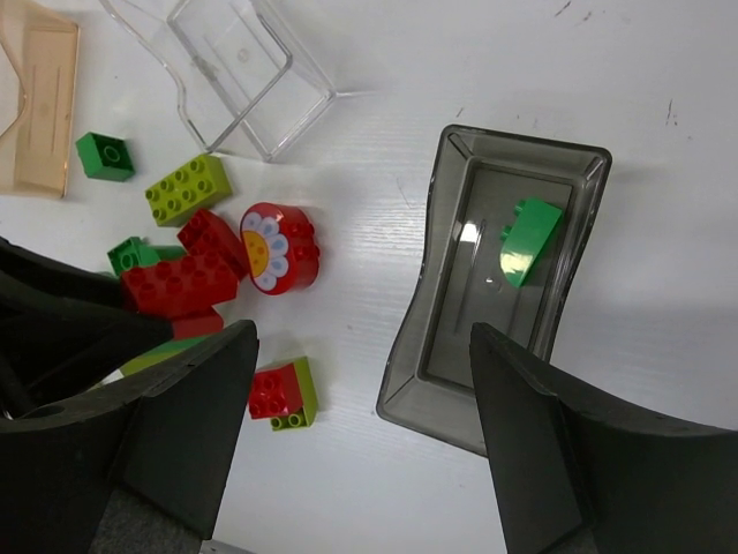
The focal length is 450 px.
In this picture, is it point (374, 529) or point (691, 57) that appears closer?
point (691, 57)

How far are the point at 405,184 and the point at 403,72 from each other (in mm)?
73

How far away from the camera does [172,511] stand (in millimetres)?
92

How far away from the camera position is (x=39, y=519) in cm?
6.0

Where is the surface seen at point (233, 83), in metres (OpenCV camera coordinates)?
(-0.110, -0.144, 0.341)

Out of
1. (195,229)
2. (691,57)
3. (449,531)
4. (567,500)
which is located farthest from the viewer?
(195,229)

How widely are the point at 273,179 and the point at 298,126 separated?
0.139 feet

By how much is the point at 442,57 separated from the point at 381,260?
5.37 inches

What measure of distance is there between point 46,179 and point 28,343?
0.877 feet

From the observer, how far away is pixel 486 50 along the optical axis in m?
0.278

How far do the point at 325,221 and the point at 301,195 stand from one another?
2.7 cm

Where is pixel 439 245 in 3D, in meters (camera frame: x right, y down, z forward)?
(0.039, -0.018, 0.291)

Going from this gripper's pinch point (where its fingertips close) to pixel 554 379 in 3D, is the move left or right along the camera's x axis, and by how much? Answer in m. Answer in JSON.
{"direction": "right", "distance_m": 0.042}

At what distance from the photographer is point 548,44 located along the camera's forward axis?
265 millimetres

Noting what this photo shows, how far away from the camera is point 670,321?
0.253 meters

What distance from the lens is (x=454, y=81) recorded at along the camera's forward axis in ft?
0.936

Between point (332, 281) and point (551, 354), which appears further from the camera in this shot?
point (332, 281)

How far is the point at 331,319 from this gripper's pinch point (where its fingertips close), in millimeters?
179

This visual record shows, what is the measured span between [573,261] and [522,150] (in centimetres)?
6.2

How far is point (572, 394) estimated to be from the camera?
86mm

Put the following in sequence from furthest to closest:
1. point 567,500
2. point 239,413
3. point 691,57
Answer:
point 691,57 → point 239,413 → point 567,500

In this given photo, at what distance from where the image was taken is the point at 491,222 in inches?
11.07

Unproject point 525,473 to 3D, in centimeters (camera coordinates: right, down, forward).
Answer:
(3.0, 4.1, 9.3)

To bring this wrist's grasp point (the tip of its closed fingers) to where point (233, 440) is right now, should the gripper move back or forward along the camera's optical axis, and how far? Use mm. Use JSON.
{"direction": "back", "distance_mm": 20}

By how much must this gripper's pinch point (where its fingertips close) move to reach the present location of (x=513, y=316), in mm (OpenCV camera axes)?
(89, 8, 132)

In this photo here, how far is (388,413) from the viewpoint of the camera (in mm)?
247
